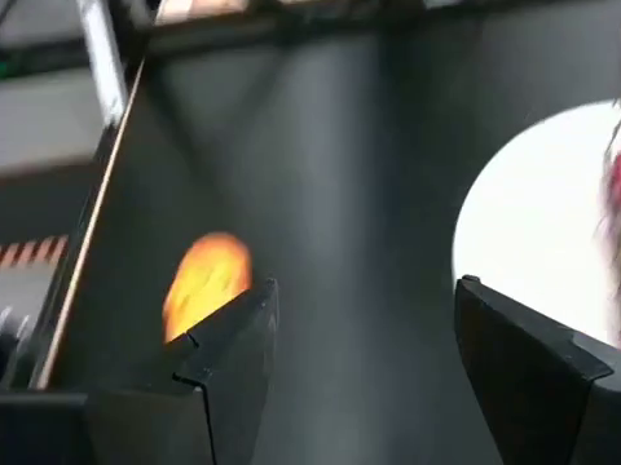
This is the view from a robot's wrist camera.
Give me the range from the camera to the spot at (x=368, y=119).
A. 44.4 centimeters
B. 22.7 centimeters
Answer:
A. 44.4 centimeters
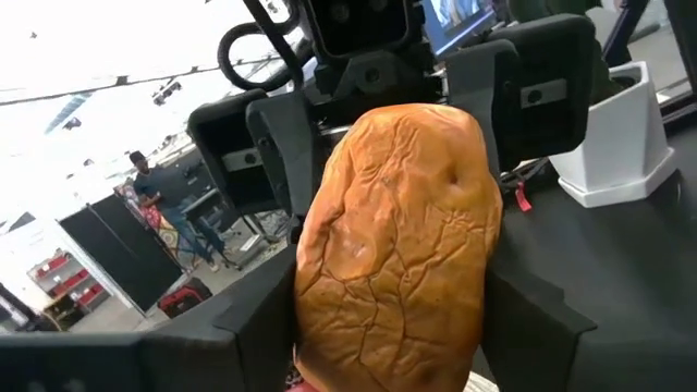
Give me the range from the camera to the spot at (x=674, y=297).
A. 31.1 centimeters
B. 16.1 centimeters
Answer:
A. 31.1 centimeters
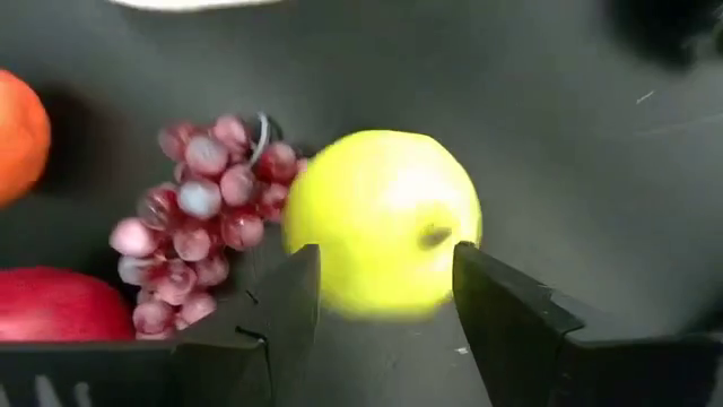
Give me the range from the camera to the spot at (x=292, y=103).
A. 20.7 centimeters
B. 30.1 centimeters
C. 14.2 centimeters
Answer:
A. 20.7 centimeters
